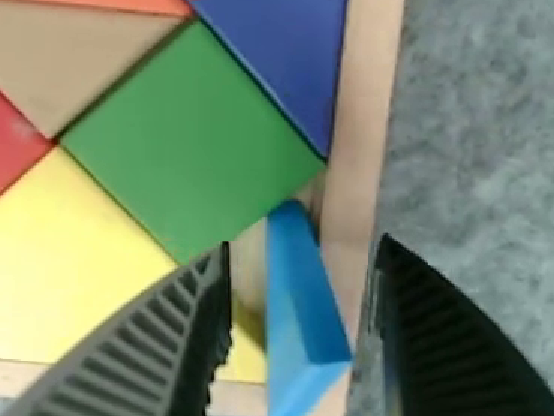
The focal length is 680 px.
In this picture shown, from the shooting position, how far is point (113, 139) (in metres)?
0.119

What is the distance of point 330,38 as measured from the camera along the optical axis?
0.111 meters

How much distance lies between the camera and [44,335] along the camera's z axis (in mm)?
146

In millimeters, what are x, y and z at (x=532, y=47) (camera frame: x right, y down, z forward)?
(42, -26, 109)

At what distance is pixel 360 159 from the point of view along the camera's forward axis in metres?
0.122

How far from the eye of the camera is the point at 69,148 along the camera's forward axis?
0.395ft

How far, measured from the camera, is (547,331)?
14.1cm

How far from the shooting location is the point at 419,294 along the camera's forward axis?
10.8 cm

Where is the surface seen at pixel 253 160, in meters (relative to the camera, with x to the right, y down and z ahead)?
(-0.004, -0.008, 0.121)

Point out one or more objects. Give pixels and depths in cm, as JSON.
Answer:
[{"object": "green square", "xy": [189, 139], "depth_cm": 11.9}, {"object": "yellow triangle", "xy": [24, 273], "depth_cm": 13.9}, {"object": "tan triangle", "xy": [39, 48], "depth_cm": 11.3}, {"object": "square wooden tray", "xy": [376, 36], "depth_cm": 11.0}]

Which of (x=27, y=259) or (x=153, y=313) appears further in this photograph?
(x=27, y=259)

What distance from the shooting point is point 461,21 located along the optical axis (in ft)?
0.352

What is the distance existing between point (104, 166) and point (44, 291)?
0.115 ft

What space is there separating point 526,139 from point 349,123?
3.1 centimetres
